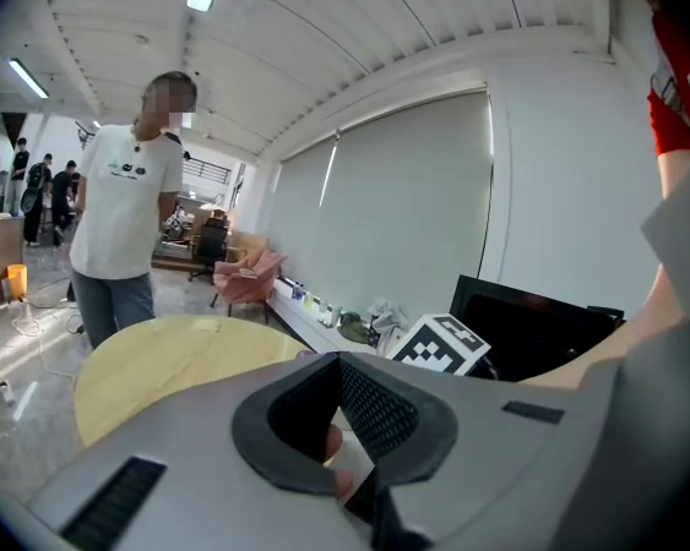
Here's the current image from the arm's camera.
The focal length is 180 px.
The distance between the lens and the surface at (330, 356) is 0.104 m.
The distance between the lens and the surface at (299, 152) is 2.598 m.
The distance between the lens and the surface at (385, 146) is 1.459 m.
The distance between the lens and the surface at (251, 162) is 3.417 m.
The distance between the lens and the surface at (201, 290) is 2.272 m.
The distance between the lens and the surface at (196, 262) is 2.731 m.
